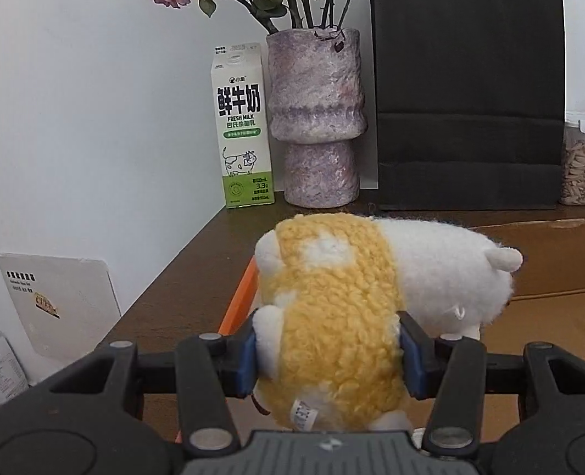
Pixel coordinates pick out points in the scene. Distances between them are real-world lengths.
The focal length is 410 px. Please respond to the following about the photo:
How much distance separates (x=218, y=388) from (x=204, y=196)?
0.681 m

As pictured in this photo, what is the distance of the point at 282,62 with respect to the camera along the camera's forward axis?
50.0cm

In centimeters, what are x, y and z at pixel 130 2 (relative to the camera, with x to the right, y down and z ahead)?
(-30.5, -41.7, 61.4)

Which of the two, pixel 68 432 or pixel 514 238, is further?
pixel 514 238

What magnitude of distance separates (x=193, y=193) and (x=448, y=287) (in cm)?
63.6

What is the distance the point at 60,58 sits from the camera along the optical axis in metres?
0.682

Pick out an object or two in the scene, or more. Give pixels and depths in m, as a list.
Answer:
- plush sheep toy (336, 318): 0.126 m
- black paper bag (468, 87): 0.469 m
- milk carton (244, 131): 0.571 m
- open cardboard box (583, 334): 0.255 m

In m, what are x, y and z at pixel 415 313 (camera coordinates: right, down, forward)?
(0.050, 0.031, 0.161)

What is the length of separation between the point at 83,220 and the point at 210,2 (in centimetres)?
57.9

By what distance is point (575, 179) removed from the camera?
0.481 m

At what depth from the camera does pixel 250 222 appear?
556 mm

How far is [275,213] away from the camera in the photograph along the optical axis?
57.8 centimetres

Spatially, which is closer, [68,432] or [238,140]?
[68,432]

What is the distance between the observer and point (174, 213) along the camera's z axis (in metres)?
0.764

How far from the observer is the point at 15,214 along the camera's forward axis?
0.871 meters

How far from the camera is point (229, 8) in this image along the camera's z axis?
0.591 m

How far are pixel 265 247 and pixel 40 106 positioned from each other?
0.833 meters

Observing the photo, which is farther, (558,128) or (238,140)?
(238,140)
